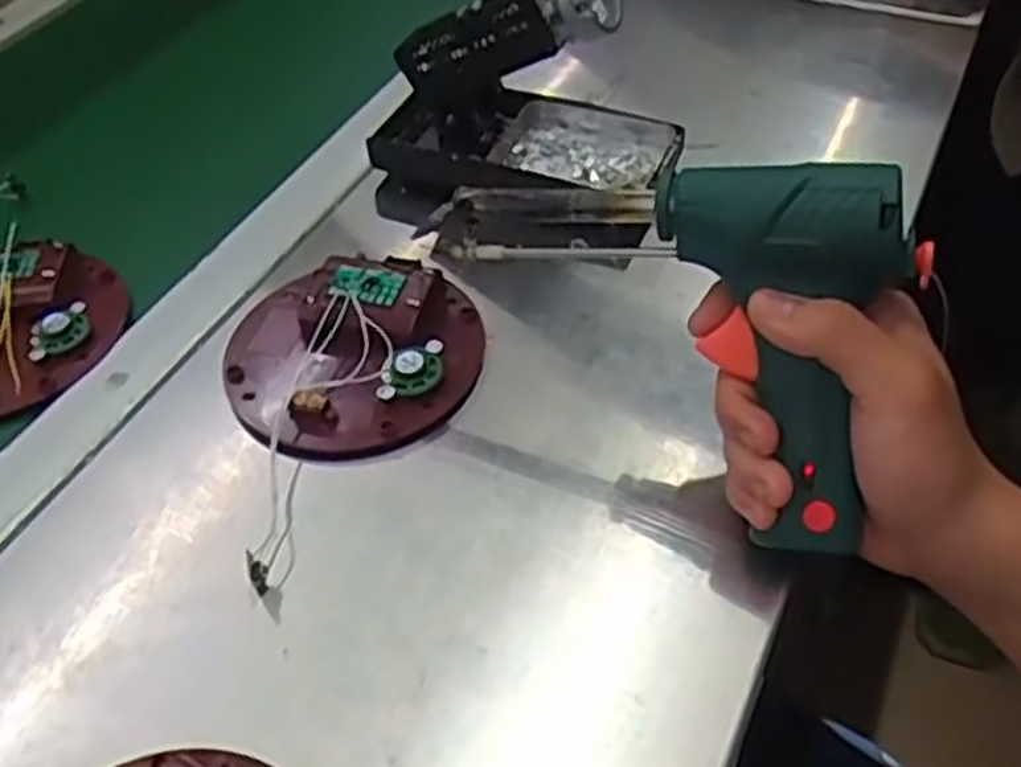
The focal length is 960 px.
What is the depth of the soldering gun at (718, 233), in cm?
36.5
